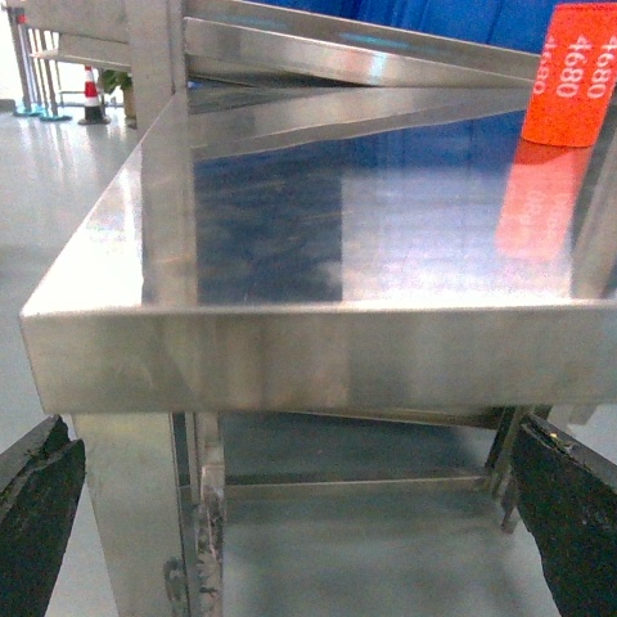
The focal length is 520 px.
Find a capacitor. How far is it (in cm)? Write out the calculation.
Pixel: (585, 71)
Endpoints: (540, 58), (614, 83)
Apparent size = sqrt((614 - 540)^2 + (83 - 58)^2) = 78 px
Physical size ≈ 5.0 cm
Distance = focal length * physical size / apparent size = 520 * 5.0 / 78 = 33.3 cm
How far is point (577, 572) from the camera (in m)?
0.08
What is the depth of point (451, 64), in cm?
67.1
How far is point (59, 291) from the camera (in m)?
0.17
